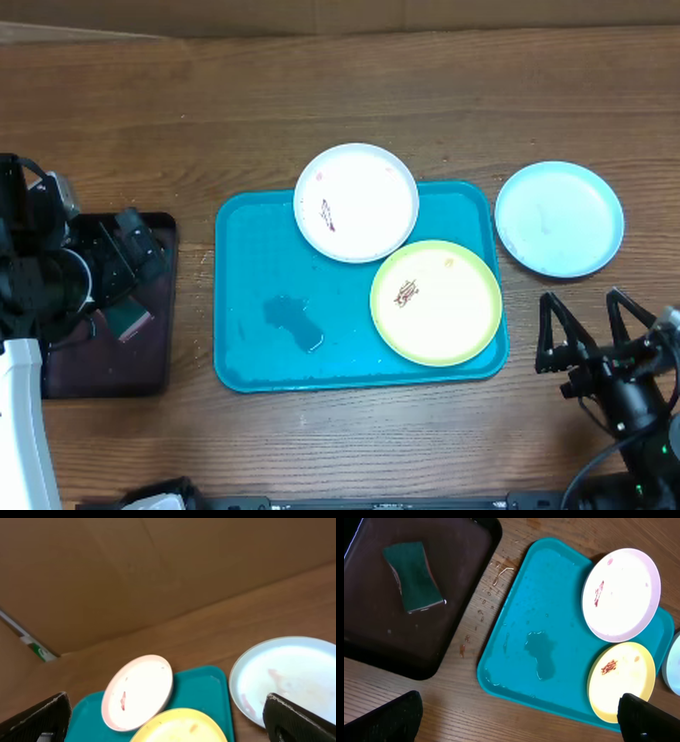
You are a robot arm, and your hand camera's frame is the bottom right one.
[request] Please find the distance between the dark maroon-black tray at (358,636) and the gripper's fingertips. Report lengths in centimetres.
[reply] 31.2 cm
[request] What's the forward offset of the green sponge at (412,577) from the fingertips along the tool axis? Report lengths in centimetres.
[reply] 21.8 cm
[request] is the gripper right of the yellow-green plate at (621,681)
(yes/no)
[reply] No
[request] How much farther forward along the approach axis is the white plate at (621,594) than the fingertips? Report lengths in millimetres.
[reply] 341 mm
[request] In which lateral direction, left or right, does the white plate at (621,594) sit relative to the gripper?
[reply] Right
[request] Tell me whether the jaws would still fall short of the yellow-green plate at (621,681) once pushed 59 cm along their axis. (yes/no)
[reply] No
